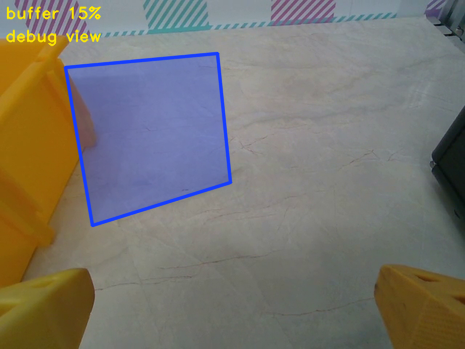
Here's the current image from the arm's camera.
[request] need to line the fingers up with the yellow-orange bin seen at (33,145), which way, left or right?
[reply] With respect to the fingers, the yellow-orange bin seen at (33,145) is located on the left.
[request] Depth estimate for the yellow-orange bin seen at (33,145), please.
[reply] Seen from the camera, the yellow-orange bin seen at (33,145) lies at a depth of 173mm.
